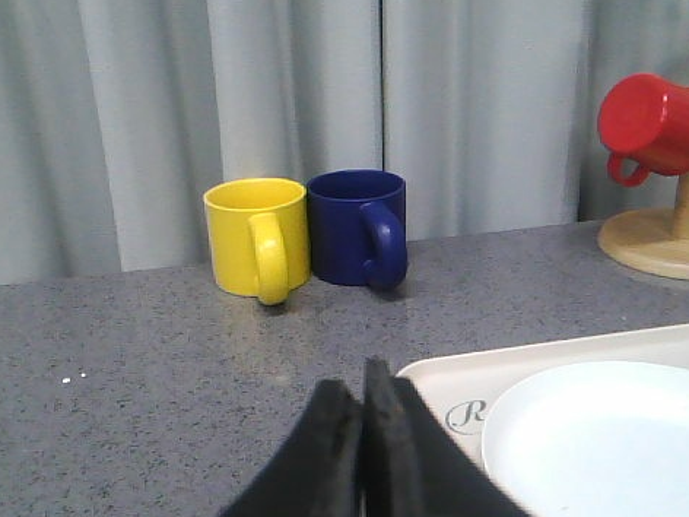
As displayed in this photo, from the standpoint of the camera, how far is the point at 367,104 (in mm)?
652

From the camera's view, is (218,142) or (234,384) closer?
(234,384)

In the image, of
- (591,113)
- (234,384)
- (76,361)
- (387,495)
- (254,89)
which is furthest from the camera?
(591,113)

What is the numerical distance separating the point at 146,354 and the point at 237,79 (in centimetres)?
25.3

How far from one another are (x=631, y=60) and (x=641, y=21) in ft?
0.120

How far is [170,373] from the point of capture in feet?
1.694

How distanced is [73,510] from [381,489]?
348 mm

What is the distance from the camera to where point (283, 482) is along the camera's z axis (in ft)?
0.276

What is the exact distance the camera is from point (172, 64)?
2.130ft

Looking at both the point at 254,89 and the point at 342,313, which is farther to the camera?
the point at 254,89

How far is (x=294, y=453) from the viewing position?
9.2 cm

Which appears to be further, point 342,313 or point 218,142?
point 218,142

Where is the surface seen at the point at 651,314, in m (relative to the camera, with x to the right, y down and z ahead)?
(0.238, 0.044, 0.551)

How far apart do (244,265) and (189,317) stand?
6.3cm

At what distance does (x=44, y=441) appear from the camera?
17.78 inches

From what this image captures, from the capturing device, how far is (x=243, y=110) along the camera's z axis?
2.120ft

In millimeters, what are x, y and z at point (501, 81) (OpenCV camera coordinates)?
(147, -166, 668)

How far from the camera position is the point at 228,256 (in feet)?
2.010

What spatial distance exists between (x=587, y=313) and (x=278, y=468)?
51.3 centimetres

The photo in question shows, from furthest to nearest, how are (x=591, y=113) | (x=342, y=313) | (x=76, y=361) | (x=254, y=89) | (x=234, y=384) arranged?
(x=591, y=113) > (x=254, y=89) > (x=342, y=313) > (x=76, y=361) > (x=234, y=384)

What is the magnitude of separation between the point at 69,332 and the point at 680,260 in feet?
1.689

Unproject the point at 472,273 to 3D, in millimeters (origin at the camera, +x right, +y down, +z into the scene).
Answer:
(115, 14, 641)

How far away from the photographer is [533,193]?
2.351ft
